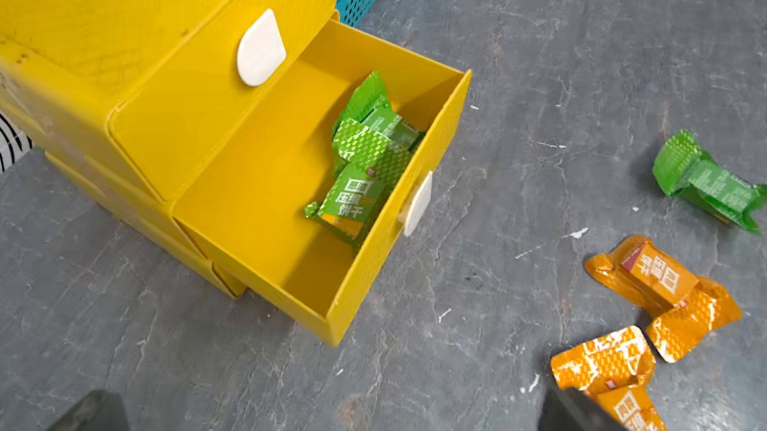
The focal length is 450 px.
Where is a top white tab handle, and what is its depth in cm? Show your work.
Location: (261, 51)
Opposite edges: (238, 73), (280, 32)
Apparent size = √((280 − 238)² + (73 − 32)²) = 59 px
Physical size ≈ 3.6 cm
Depth = focal length × physical size ÷ apparent size = 450 × 3.6 ÷ 59 = 27.5 cm
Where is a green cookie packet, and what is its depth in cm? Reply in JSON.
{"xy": [692, 178], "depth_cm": 37.6}
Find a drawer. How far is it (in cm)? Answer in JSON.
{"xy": [270, 173], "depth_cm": 34.5}
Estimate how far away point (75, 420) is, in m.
0.08
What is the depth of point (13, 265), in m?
0.42
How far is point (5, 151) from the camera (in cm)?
50.6
